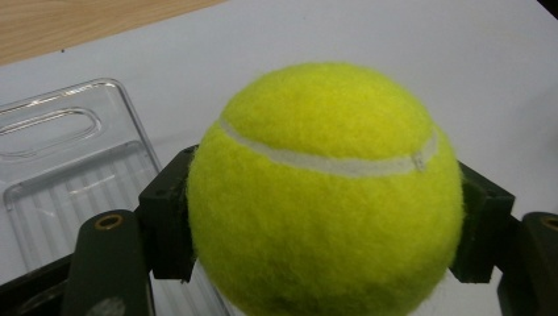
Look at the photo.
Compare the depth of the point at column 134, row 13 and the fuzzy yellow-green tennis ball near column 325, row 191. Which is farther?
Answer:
The point at column 134, row 13 lies farther out.
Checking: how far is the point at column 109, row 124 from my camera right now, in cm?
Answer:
Maybe 22.3 cm.
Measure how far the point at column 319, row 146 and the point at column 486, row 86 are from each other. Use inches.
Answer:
It's about 15.2 in.
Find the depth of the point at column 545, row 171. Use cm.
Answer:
The point at column 545, row 171 sits about 30.2 cm away.
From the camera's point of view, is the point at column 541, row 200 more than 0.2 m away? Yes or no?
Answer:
Yes
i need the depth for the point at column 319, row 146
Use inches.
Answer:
Approximately 1.6 in.
